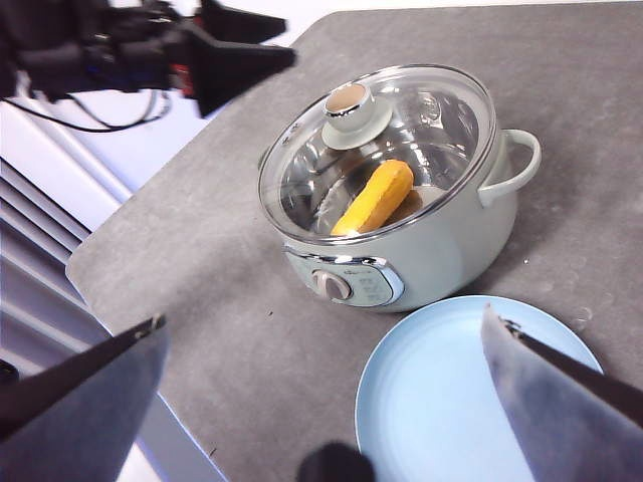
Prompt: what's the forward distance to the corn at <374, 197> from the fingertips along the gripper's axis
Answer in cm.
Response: approximately 34 cm

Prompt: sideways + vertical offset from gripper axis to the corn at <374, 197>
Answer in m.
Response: 0.05 m right / 0.06 m down

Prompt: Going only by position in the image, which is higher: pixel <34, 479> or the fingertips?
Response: the fingertips

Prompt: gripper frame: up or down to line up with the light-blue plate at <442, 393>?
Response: down

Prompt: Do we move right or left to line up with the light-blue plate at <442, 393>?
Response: right

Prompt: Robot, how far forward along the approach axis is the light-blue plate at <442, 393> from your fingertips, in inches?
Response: approximately 8 in

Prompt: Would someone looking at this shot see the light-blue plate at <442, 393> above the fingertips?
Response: no

